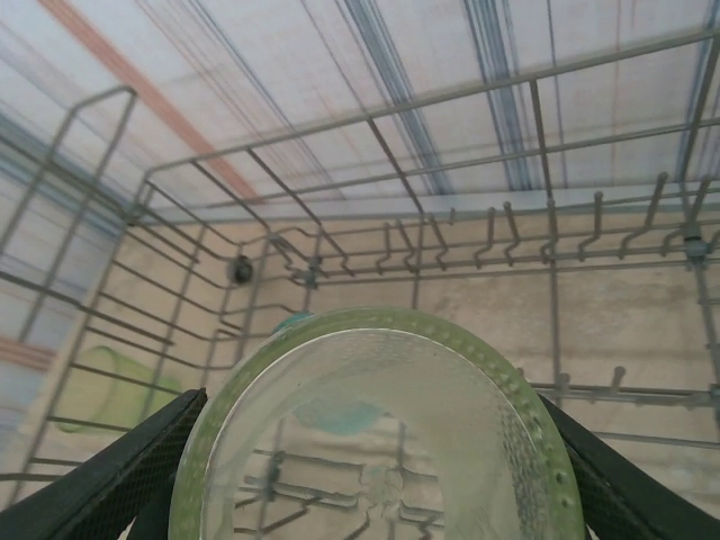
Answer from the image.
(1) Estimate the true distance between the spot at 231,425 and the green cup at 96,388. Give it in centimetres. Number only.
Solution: 42.8
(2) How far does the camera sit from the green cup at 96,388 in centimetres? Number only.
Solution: 42.9
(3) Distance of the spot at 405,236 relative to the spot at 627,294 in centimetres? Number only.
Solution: 20.4
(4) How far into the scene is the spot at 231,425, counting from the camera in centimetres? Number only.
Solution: 8.0
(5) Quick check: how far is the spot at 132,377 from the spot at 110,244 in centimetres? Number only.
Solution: 37.5
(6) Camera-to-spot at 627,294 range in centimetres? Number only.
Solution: 33.8
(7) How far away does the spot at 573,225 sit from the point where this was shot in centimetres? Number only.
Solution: 38.5
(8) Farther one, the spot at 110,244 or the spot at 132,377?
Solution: spot at 110,244
